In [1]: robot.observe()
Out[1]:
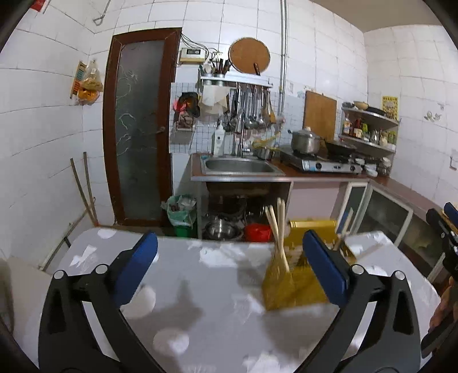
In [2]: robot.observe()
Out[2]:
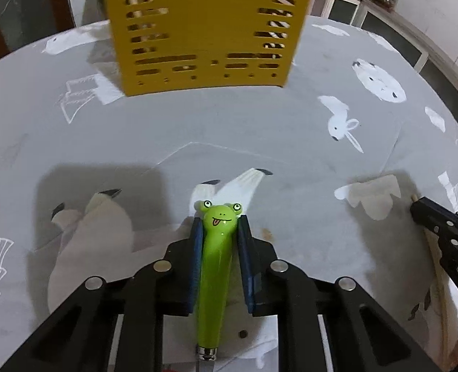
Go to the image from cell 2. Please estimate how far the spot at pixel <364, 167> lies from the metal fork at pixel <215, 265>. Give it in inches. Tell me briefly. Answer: Roughly 5.7 inches.
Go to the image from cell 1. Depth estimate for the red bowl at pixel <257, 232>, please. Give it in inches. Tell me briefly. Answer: I'd say 49.8 inches.
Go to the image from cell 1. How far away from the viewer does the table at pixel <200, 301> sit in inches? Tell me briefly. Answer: That's 11.2 inches.
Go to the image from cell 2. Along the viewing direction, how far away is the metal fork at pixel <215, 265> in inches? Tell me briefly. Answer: The metal fork at pixel <215, 265> sits about 4.0 inches away.
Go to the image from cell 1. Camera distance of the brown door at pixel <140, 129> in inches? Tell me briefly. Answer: Estimated at 51.5 inches.
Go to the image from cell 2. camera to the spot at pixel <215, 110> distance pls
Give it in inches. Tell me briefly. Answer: Roughly 6.7 inches from the viewpoint.
